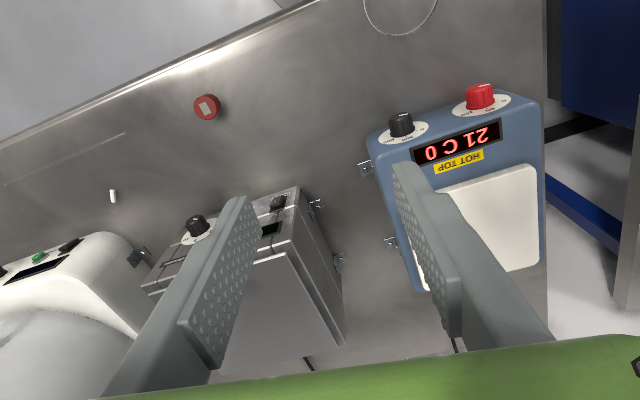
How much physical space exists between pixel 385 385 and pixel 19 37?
1.786 m

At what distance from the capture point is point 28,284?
0.459 meters

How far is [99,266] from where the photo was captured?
1.597 feet

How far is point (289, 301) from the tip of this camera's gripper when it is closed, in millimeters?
290

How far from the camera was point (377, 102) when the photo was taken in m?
0.425

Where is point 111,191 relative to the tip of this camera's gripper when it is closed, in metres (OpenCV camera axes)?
(-0.341, -0.011, 0.346)

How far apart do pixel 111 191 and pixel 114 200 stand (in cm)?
1.8

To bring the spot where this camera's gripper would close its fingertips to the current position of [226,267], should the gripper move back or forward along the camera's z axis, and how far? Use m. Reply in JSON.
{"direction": "back", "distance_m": 0.041}

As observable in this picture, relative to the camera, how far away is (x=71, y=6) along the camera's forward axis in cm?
113.6

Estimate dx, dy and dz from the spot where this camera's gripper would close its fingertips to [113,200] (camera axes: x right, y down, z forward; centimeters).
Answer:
(-34.4, 0.4, 35.4)

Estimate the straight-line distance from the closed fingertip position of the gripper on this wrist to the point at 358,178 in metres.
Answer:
0.344

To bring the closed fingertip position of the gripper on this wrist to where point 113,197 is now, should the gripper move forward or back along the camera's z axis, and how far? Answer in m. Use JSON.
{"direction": "forward", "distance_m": 0.352}

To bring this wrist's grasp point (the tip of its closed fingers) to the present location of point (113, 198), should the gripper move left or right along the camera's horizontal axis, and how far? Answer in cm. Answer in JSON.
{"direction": "left", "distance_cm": 34.3}

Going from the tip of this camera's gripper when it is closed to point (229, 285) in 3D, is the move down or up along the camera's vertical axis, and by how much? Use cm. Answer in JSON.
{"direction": "down", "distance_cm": 3.3}

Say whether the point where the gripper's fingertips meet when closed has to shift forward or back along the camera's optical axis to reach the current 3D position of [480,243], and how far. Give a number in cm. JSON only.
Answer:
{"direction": "back", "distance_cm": 7.0}

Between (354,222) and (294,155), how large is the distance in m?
0.159

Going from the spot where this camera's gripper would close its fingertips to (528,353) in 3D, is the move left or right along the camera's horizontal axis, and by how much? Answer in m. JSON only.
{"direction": "right", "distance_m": 0.027}

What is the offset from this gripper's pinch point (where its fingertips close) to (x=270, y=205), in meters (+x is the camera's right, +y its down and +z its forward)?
(-0.073, 0.011, 0.290)

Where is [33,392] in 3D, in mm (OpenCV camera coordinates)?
(-372, 250, 391)

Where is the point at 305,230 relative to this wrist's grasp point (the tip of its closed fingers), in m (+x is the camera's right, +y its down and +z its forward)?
(-0.022, 0.047, 0.289)
